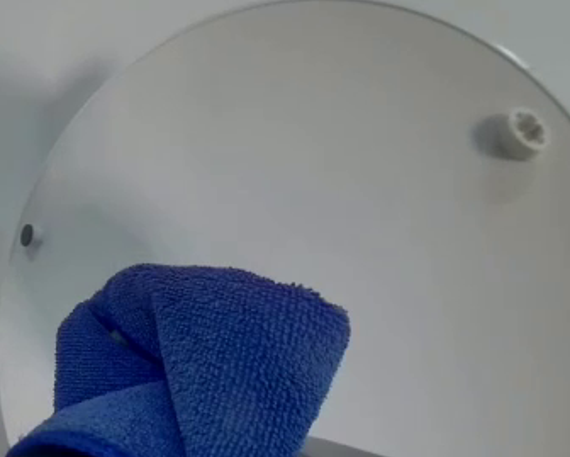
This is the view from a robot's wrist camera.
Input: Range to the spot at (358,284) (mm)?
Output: roughly 99 mm
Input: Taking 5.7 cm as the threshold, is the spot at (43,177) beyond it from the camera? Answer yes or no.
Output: yes
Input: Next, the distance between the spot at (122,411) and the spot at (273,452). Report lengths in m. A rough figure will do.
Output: roughly 0.05 m
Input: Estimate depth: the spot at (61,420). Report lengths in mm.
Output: roughly 40 mm
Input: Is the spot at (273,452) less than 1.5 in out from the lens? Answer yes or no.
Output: no
